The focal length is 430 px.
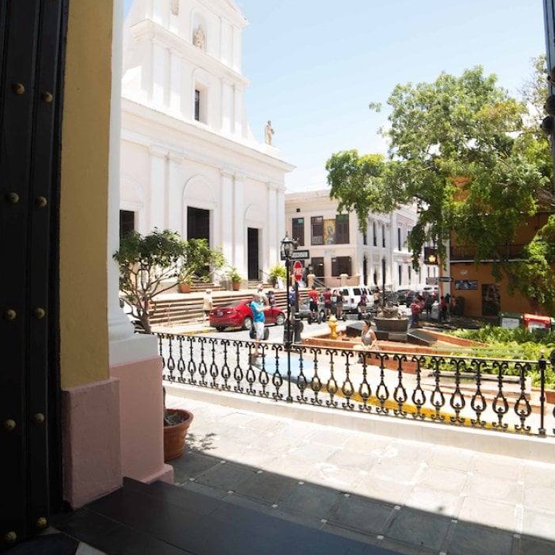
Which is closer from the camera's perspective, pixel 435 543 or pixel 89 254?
pixel 89 254

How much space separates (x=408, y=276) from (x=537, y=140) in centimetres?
4892

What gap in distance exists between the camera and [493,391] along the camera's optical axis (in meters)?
8.26

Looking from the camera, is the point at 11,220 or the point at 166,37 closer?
the point at 11,220

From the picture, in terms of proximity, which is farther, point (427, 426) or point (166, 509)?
point (427, 426)

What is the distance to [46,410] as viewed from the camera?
7.96ft

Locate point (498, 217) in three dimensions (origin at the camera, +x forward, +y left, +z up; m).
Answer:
(16.00, -8.61, 2.34)

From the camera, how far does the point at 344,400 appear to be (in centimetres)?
788

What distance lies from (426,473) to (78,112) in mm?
4471

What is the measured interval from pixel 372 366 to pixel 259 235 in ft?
77.7

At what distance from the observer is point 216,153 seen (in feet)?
95.5

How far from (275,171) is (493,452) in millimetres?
30918

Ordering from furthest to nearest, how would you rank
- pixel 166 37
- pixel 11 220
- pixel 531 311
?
pixel 166 37 → pixel 531 311 → pixel 11 220

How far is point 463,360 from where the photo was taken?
6090 millimetres

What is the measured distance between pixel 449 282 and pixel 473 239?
22.7ft

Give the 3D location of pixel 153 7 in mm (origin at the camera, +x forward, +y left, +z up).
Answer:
(25823, 7435, 16363)

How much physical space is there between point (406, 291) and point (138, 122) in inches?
892

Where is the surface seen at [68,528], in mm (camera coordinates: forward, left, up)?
(2398, 1099, -1322)

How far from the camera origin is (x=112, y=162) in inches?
143

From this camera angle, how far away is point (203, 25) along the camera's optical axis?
30.0 metres

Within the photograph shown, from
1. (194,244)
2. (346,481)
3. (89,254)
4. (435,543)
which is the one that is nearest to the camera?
(89,254)

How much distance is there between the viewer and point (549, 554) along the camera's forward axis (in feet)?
9.98

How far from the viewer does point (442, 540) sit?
10.8 feet
